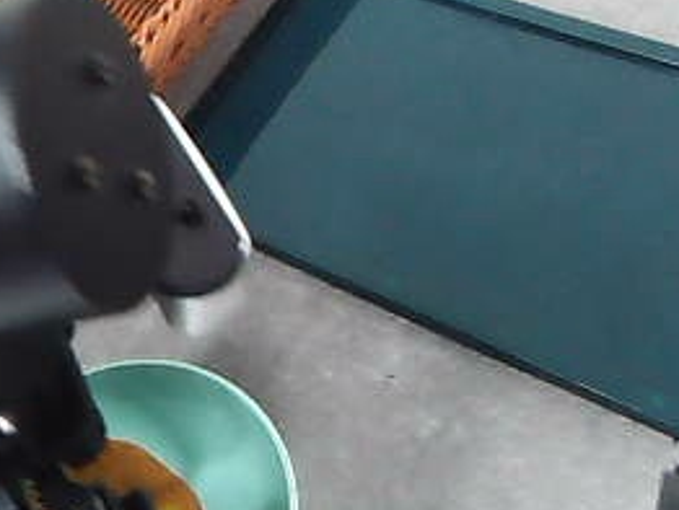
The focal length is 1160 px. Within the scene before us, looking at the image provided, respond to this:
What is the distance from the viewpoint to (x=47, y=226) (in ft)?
0.64

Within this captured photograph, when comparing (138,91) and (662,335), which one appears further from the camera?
(662,335)

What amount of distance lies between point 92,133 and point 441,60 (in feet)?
1.11

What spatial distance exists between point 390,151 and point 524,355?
0.11m

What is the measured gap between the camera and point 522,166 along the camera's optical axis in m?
0.49

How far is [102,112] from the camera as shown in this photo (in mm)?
217

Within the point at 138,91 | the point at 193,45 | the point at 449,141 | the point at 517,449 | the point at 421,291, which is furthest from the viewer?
the point at 193,45

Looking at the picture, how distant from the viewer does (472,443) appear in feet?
1.43

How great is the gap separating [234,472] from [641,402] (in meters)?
0.15

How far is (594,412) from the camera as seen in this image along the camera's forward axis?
436mm

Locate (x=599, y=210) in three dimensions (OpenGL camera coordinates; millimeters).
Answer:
(103, 18, -476)

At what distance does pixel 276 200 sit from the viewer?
0.50 meters

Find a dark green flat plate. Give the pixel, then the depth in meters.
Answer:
[542, 192], 0.484 meters

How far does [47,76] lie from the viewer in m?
0.20

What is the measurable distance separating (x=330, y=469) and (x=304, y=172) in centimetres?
13.6

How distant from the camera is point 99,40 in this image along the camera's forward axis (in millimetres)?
220

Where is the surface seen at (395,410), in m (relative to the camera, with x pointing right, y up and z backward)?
(0.021, -0.059, -0.448)

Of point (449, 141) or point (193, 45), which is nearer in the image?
point (449, 141)
